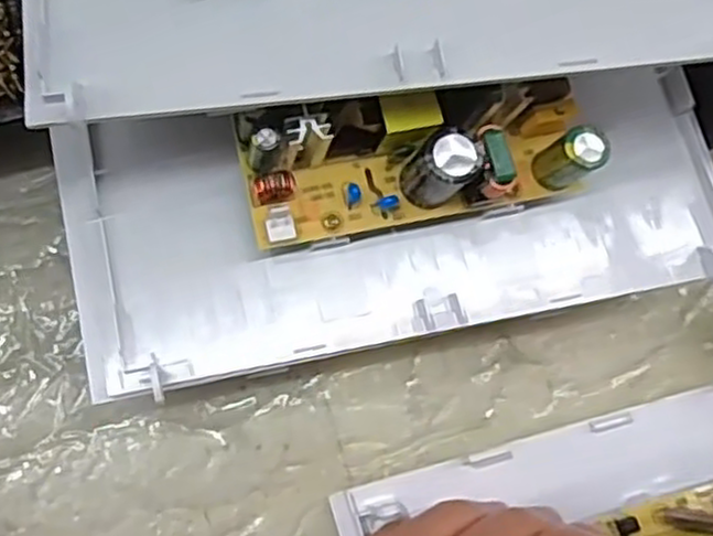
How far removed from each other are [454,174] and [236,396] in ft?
0.367

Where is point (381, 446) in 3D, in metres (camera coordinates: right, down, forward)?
(0.007, 0.060, 0.278)

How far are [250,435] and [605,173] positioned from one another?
145mm

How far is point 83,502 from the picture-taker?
25.5 centimetres

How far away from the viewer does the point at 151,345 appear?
224mm

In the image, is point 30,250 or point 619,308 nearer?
point 30,250

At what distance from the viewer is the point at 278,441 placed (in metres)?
0.271

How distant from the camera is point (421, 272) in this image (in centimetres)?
24.7

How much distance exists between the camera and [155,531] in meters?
0.260

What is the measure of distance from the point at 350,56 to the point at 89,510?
17.0cm

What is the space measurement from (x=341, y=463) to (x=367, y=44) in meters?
0.145

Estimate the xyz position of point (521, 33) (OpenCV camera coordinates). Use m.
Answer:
(0.041, -0.060, 0.205)

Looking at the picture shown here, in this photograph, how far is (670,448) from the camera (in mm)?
293

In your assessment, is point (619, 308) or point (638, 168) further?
point (619, 308)

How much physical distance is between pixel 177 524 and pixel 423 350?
0.103 metres

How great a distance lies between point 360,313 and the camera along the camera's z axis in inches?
9.49

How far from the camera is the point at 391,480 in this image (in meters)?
0.277

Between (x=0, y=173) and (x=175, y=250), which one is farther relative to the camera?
(x=0, y=173)

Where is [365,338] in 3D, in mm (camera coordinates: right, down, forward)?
(1, 20, 239)

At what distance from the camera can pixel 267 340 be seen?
0.766 ft

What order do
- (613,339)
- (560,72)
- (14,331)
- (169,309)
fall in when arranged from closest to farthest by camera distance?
(560,72)
(169,309)
(14,331)
(613,339)

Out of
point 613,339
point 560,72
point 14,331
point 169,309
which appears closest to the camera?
point 560,72

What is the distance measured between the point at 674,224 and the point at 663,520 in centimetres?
9.4
